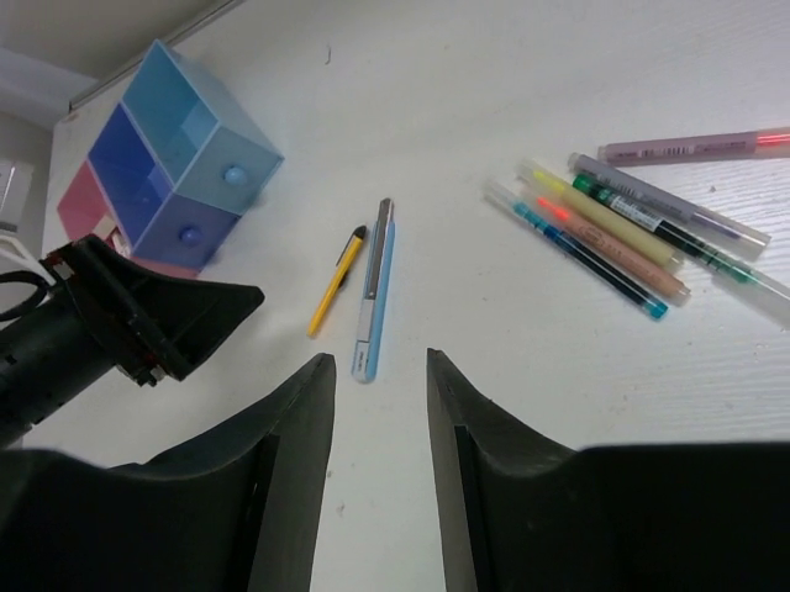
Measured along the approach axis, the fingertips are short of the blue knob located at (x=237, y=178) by 28.3 cm.
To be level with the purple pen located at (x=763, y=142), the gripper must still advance 14.8 cm.
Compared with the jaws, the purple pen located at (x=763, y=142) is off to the right.
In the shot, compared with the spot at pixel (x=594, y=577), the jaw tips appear higher.
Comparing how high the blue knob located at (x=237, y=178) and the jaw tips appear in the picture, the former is higher.
